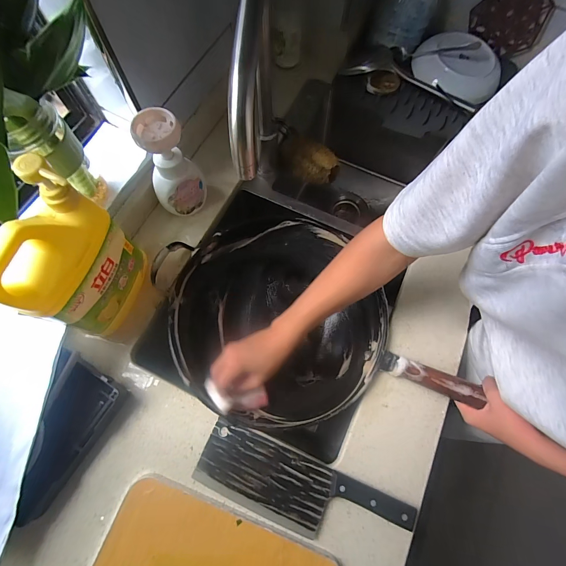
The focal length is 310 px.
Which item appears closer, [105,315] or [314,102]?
[105,315]

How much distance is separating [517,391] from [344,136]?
0.67m

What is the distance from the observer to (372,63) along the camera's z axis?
64.8cm

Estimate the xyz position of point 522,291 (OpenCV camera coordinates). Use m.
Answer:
(0.222, 0.008, 0.288)

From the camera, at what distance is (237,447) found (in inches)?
17.45

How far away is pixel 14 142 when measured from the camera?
1.100 ft

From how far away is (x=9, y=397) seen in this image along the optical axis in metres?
0.38

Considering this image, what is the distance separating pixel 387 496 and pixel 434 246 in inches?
13.44

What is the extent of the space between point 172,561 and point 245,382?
0.23m

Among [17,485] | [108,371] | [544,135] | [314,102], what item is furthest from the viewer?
[314,102]

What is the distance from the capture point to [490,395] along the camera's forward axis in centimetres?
40.9

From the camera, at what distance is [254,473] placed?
431 millimetres

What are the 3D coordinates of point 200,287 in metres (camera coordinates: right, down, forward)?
(-0.160, 0.008, 0.599)

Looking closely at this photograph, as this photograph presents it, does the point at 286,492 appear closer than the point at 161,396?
Yes

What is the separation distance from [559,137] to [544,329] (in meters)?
0.16

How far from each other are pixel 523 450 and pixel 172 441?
45.7 centimetres

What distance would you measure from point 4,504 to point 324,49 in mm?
970

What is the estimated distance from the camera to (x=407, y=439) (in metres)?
0.46

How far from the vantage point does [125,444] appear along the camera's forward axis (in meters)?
0.45

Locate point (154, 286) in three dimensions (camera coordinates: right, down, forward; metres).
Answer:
(-0.212, 0.006, 0.512)

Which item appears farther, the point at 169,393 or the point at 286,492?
the point at 169,393

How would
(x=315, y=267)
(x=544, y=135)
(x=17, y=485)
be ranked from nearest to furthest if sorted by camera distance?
(x=544, y=135), (x=17, y=485), (x=315, y=267)

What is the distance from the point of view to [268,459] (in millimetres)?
436
